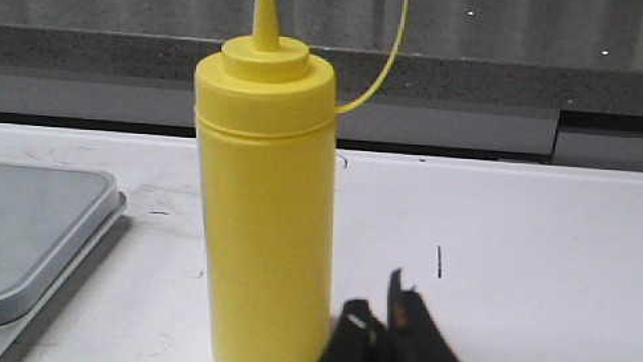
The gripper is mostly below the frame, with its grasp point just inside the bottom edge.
[INFO] the scale at pixel (27,222) side-to-side offset relative to the gripper: 213mm to the left.
[INFO] L/R of the bottle at pixel (265,110) w.r.t. gripper: Left.
[INFO] jaw tips to the bottle at pixel (265,110) forward along the tool axis: 160mm.
[INFO] camera range to the scale at pixel (27,222): 397mm.
